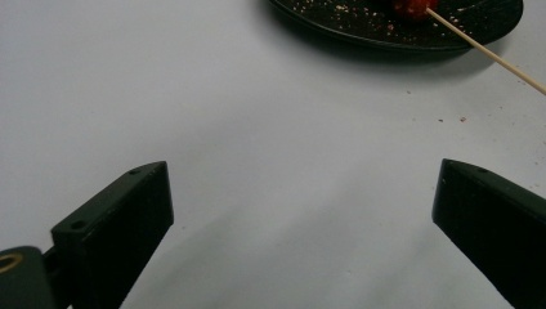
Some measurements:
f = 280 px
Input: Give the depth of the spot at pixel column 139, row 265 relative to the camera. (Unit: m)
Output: about 0.074 m
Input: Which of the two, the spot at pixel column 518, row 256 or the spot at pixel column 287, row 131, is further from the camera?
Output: the spot at pixel column 287, row 131
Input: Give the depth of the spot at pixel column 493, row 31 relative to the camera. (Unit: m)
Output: about 0.186 m
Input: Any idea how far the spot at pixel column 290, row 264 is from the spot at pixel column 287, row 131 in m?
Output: about 0.070 m
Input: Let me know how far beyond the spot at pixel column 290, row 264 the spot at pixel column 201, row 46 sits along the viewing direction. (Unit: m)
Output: about 0.078 m
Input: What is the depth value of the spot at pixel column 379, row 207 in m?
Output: about 0.134 m
